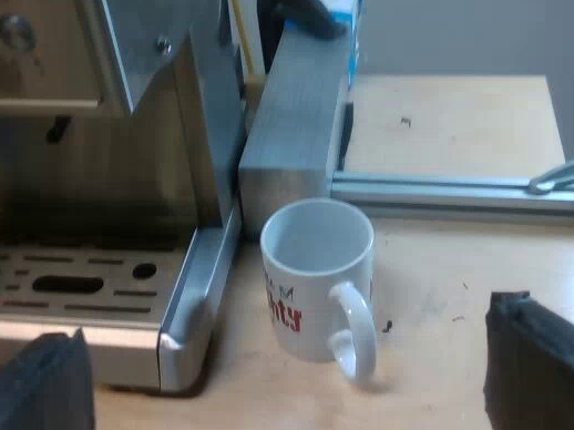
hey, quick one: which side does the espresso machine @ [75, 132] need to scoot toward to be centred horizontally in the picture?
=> Right
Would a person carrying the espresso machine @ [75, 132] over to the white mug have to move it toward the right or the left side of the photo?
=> Right
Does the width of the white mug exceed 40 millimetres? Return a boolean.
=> True
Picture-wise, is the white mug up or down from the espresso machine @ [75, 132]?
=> Down
